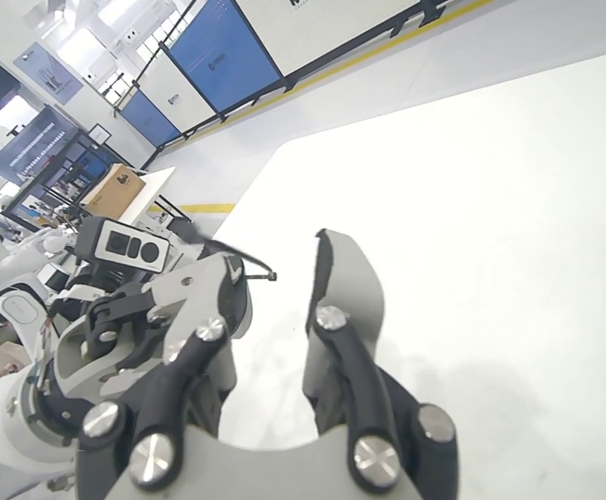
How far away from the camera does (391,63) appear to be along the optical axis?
6.752 feet

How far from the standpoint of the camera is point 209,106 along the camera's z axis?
3.812 metres

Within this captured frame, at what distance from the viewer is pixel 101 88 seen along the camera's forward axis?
14.319 feet

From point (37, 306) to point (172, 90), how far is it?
372.2 centimetres

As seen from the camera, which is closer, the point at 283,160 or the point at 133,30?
the point at 283,160

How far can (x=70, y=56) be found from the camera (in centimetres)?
411.3

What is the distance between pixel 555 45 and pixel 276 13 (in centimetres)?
207.4

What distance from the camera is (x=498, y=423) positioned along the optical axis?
0.199 m

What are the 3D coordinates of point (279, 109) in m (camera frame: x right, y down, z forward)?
(-0.243, -1.401, 2.885)

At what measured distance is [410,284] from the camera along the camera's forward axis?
0.295 meters

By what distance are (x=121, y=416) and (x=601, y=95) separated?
43.7 cm

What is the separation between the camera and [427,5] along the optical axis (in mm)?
2050

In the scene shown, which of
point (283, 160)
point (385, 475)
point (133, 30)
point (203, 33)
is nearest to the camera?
point (385, 475)

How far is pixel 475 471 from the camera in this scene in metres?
0.192

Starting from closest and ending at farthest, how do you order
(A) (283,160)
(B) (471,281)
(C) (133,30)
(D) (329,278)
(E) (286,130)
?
(D) (329,278) < (B) (471,281) < (A) (283,160) < (E) (286,130) < (C) (133,30)

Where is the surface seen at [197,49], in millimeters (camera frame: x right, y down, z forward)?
(-1157, -2184, 3122)

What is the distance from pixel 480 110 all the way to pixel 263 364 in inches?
16.22

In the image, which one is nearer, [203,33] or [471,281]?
[471,281]

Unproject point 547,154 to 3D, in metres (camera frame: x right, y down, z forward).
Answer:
(0.232, -0.090, 0.288)

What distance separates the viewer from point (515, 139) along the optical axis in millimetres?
318

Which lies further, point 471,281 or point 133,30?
point 133,30

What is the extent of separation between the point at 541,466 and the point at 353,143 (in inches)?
18.01

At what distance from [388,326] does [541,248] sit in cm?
14.1
